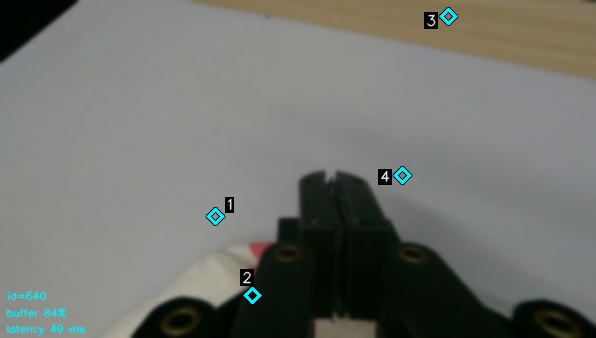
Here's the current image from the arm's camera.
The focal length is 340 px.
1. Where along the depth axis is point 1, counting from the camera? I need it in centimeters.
16.3 centimeters
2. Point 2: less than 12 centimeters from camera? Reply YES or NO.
YES
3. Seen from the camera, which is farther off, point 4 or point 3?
point 3
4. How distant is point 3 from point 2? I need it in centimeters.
25.5 centimeters
